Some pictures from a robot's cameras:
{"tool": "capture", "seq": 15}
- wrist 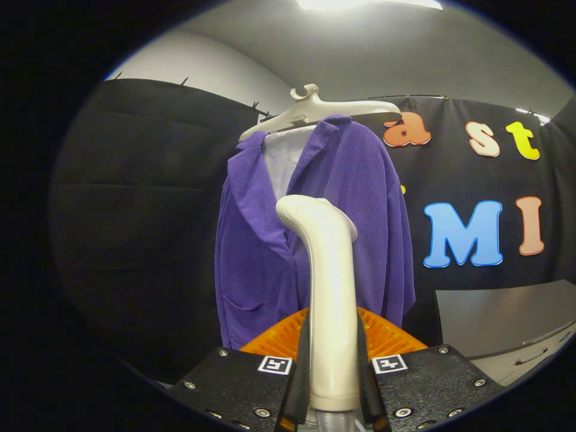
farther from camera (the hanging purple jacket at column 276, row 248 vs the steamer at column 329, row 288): The hanging purple jacket
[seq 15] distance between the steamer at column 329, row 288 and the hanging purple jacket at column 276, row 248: 17 cm
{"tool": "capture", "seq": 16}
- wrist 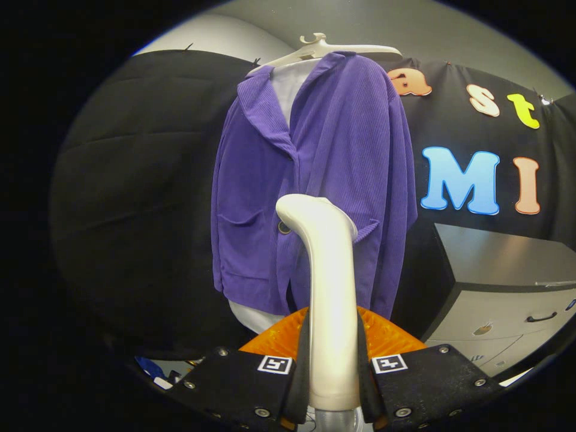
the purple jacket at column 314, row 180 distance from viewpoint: 26 cm
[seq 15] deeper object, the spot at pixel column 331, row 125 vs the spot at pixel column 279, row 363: The spot at pixel column 331, row 125
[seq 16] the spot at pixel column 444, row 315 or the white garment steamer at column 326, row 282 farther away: The spot at pixel column 444, row 315
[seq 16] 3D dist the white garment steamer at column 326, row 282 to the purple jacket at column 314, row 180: 17 cm
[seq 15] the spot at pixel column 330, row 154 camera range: 28 cm
